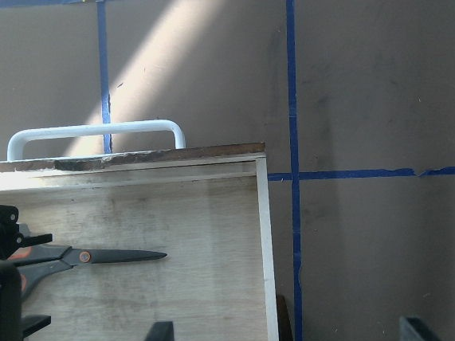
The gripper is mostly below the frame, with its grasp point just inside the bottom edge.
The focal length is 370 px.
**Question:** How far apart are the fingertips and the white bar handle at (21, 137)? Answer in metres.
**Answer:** Approximately 0.311 metres.

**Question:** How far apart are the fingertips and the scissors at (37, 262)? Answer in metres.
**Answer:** Approximately 0.302 metres.

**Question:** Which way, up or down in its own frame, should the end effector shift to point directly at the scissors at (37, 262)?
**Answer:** Down.

